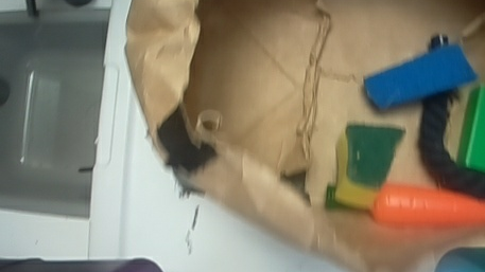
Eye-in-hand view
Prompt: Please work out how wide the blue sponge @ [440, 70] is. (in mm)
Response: about 27 millimeters

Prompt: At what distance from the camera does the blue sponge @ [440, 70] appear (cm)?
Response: about 23.4 centimeters

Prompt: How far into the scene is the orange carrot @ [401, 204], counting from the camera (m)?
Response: about 0.238 meters

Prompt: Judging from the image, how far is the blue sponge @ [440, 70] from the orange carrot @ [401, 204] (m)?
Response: about 0.095 meters

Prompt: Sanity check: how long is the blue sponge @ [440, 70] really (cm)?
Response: about 6.8 centimeters

